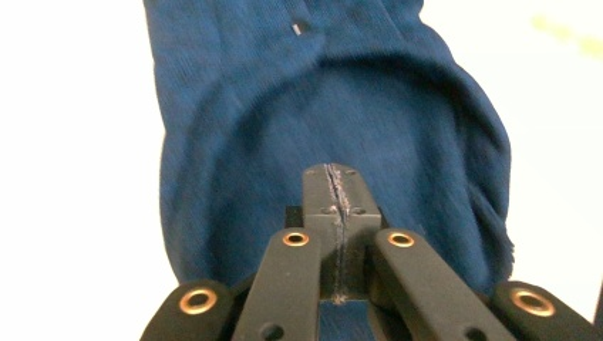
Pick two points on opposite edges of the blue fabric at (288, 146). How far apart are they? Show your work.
Real size ≈ 20.0 cm
Edge pixels: (164, 146), (508, 146)
Apparent size = 508 - 164 = 344 px
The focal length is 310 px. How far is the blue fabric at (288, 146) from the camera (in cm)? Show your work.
Depth = focal length · real size / apparent size = 310 · 20.0 / 344 = 18.0 cm
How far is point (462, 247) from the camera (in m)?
0.168
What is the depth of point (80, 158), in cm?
15.9
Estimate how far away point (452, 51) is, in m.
0.227
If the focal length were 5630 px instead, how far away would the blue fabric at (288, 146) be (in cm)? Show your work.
Depth = focal length · real size / apparent size = 5630 · 20.0 / 344 = 327.3 cm
